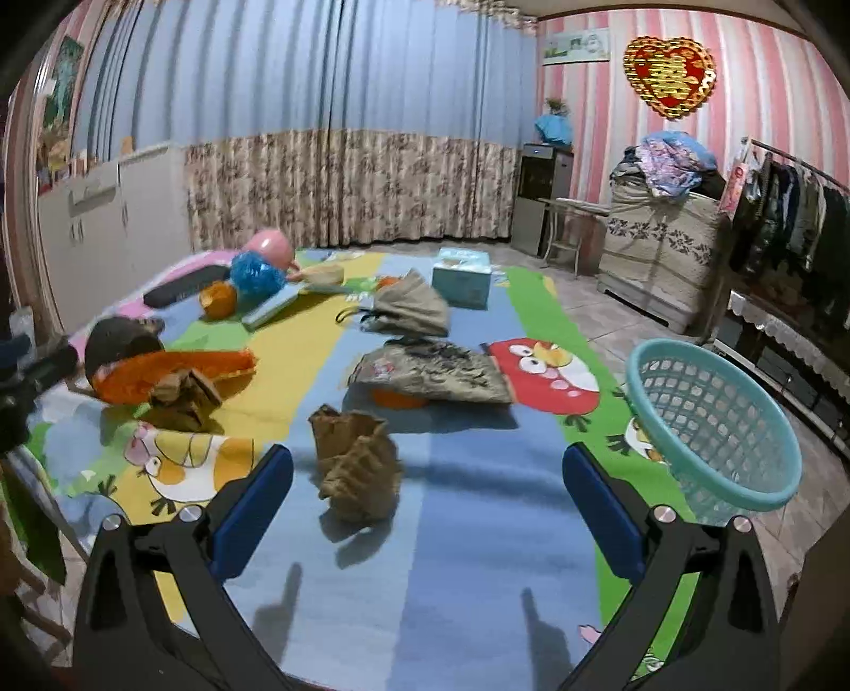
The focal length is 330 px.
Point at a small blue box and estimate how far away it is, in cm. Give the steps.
Location: (461, 272)
Edge pixels: (432, 273), (490, 282)
Span in pixels = sqrt((490 - 432)^2 + (282 - 273)^2) = 59 px
Real span ≈ 7.0 cm
Distance from the camera = focal length * real span / span in pixels = 330 * 7.0 / 59 = 39.2 cm
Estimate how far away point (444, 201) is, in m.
2.664
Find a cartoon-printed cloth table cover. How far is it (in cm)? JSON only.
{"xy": [485, 586], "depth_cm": 12.1}
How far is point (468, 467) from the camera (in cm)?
18.2
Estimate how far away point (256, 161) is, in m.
1.788
